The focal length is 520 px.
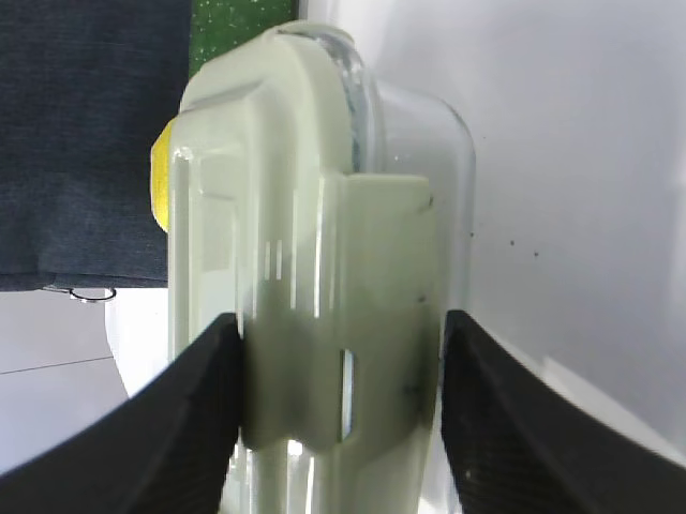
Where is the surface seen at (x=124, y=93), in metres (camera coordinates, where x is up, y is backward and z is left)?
(0.079, -0.289, 0.120)

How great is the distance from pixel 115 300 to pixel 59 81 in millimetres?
483

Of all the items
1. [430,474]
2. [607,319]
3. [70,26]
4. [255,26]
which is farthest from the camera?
[70,26]

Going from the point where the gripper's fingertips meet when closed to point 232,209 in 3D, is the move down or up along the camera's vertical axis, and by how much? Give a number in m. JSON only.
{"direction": "up", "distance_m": 0.031}

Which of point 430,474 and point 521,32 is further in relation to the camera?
point 430,474

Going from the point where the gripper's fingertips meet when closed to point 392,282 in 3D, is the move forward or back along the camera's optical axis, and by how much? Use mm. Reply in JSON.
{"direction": "back", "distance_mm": 31}

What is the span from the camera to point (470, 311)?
14.5 cm

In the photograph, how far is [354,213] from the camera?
0.280 feet

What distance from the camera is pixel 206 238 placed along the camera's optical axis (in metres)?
0.13

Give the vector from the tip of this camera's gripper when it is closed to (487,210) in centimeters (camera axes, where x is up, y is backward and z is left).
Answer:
(3.3, -1.7, -3.8)

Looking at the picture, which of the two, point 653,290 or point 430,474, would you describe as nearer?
point 653,290

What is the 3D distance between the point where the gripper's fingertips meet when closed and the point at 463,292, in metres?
0.04

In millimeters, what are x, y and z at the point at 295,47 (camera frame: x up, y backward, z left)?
(34, -94, 9)

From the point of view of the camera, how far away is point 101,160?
28.7 cm

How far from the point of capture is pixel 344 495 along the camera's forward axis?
0.09 meters

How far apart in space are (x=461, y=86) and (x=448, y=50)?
12mm

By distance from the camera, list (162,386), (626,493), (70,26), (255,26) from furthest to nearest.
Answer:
1. (70,26)
2. (255,26)
3. (162,386)
4. (626,493)

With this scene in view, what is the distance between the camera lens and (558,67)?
11.8 cm

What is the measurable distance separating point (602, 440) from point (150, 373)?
52.0cm

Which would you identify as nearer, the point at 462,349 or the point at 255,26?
the point at 462,349

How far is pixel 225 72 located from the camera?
0.12 metres

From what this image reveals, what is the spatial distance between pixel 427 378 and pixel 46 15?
0.918 feet

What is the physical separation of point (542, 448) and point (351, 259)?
0.126 feet

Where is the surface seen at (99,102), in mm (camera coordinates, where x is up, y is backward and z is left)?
(73, -284, 132)

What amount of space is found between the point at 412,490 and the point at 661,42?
0.10 meters

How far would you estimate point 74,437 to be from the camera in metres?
0.07

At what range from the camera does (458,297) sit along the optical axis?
14.4 cm
